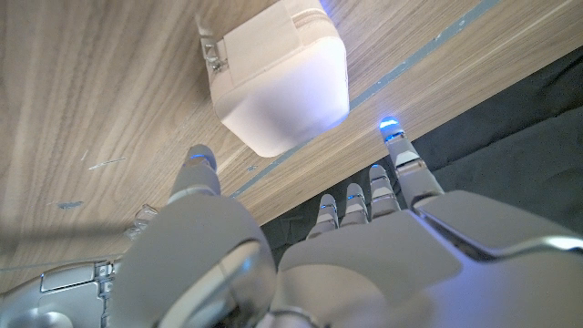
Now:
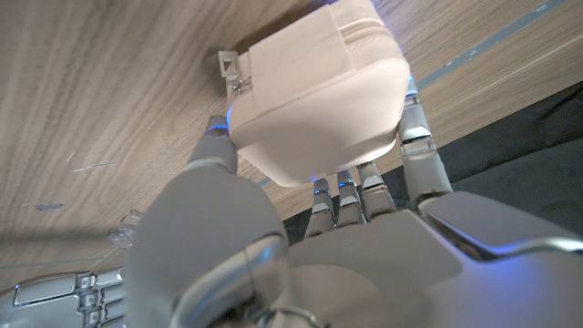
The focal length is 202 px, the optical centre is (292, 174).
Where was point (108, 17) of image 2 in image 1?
[106, 20]
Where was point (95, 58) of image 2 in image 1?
[98, 59]
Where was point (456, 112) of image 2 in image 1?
[454, 86]
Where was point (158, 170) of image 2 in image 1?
[165, 164]
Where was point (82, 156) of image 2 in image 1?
[95, 153]
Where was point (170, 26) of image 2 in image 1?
[162, 23]
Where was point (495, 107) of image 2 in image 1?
[494, 77]
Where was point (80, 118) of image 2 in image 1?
[90, 118]
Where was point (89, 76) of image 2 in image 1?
[95, 76]
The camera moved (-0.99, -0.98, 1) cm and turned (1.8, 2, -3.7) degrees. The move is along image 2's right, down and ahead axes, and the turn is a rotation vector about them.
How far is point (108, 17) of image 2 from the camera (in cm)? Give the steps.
Same point in image 1: (106, 20)
Lens distortion: small, but non-square pixels can throw off triangulation
Estimated depth ≈ 10.5 cm
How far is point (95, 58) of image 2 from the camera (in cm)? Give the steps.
Same point in image 1: (98, 59)
Lens distortion: small, but non-square pixels can throw off triangulation
Estimated depth ≈ 11.9 cm
